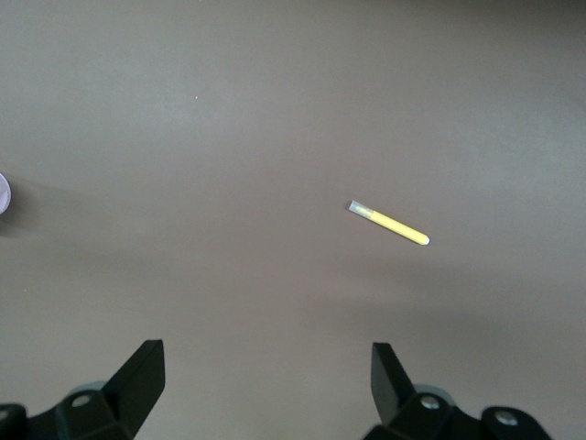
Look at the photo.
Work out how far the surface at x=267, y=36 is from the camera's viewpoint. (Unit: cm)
around 50.9 cm
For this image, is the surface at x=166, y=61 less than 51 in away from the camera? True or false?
true
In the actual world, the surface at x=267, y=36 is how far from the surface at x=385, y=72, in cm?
around 17.9 cm
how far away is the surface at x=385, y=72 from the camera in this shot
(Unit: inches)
around 20.1 in
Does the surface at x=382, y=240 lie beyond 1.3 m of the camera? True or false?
false
